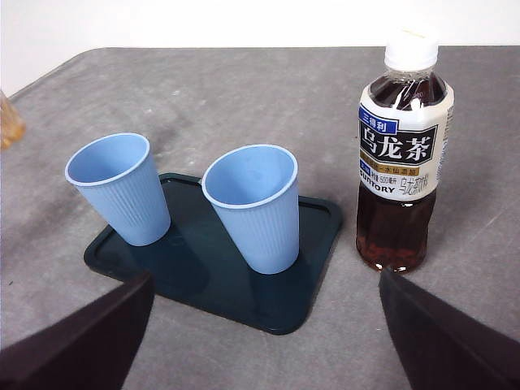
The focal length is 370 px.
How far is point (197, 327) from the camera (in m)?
0.334
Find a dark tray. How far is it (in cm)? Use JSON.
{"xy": [199, 270], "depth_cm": 37.5}
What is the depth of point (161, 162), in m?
0.534
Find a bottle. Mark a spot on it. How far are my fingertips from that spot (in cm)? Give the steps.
Where the fingertips would meet: at (269, 281), depth ~ 12.3 cm
Bottle: at (407, 106), depth ~ 21.9 cm
Forward = object depth - fingertip depth = 21.9 - 12.3 = 9.6 cm
Right of the fingertips ~ 8.3 cm
Down from the fingertips ~ -8.2 cm
Total distance = sqrt(forward**2 + right**2 + down**2) = sqrt(9.6**2 + 8.3**2 + (-8.2)**2) = 15.1 cm
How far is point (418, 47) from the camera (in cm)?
20.0
